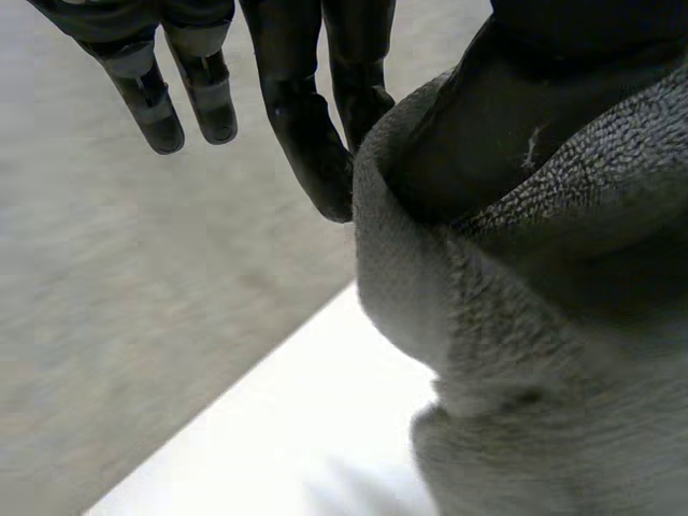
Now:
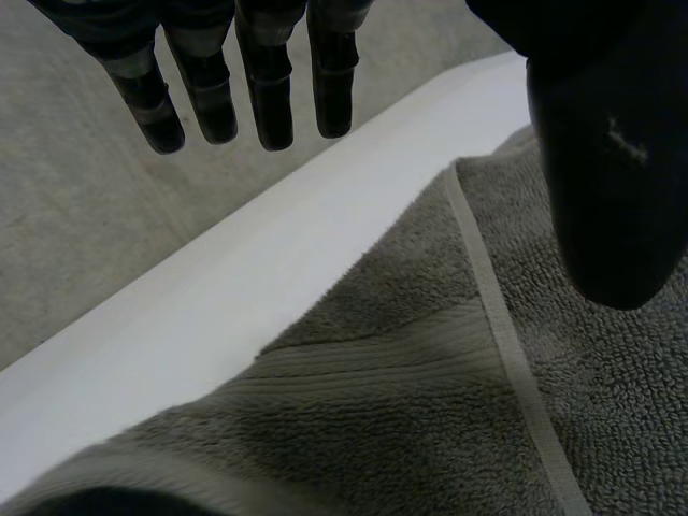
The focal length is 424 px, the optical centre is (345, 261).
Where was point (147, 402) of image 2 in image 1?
out of view
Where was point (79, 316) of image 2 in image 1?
[185, 426]
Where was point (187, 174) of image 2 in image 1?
[275, 279]
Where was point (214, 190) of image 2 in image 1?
[300, 291]
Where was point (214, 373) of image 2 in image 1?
out of view
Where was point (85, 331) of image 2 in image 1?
[194, 445]
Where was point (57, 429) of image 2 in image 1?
out of view
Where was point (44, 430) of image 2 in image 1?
out of view
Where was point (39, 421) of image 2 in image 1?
out of view
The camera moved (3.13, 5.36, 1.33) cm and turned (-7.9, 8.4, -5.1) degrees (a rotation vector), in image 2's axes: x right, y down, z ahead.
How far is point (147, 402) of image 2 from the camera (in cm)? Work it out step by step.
Same point in image 1: out of view, so can't triangulate
Depth by eye ≈ 29.9 cm
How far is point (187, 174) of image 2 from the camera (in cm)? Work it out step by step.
Same point in image 1: (275, 279)
Lens distortion: small
Without the rotation = (275, 279) rotated by (7.9, -8.4, 5.1) degrees = (210, 211)
Parallax in y = 211 - 174 = 37 px
Pixels from centre = 211 - 261 = -50 px
Depth = (focal length * move down - pixels from centre * move ahead) / parallax = (424 * 5.36 - (-50) * 1.33) / 37 = (2272.64 - (-66.5)) / 37 = 2339.14 / 37 = 63.2 cm
